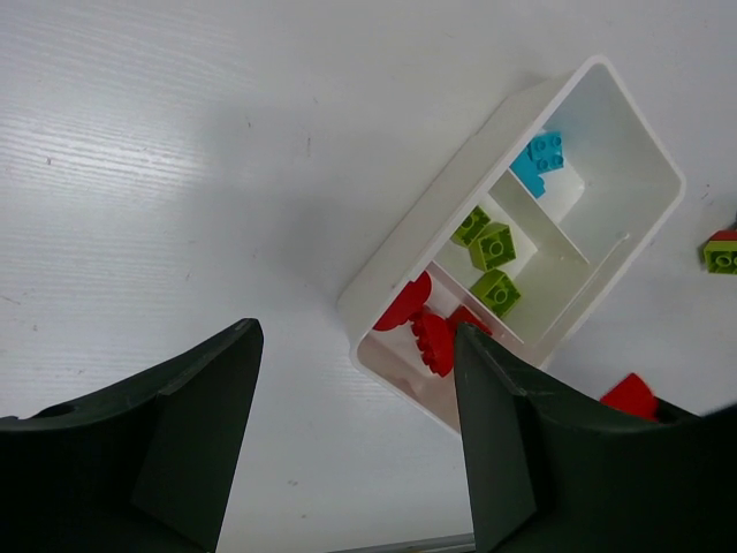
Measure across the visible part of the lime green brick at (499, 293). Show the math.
Actual span ≈ 3.9 cm
Opposite edges: (483, 277), (512, 306)
Span in pixels = sqrt((512 - 483)^2 + (306 - 277)^2) = 41 px
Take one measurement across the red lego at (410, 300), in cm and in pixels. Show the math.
Actual span ≈ 5.6 cm
Opposite edges: (385, 331), (430, 277)
Span in pixels = sqrt((430 - 385)^2 + (331 - 277)^2) = 70 px
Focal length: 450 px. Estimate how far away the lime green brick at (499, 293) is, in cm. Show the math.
Depth = focal length * actual span / span in pixels = 450 * 3.9 / 41 = 42.8 cm
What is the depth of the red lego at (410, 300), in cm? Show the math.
Depth = focal length * actual span / span in pixels = 450 * 5.6 / 70 = 36.0 cm
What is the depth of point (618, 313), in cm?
48.6
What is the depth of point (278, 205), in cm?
34.8
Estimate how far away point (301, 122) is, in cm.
33.8
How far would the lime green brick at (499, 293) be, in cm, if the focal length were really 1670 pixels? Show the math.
Depth = focal length * actual span / span in pixels = 1670 * 3.9 / 41 = 158.9 cm
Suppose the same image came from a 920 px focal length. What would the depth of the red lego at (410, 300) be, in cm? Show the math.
Depth = focal length * actual span / span in pixels = 920 * 5.6 / 70 = 73.6 cm
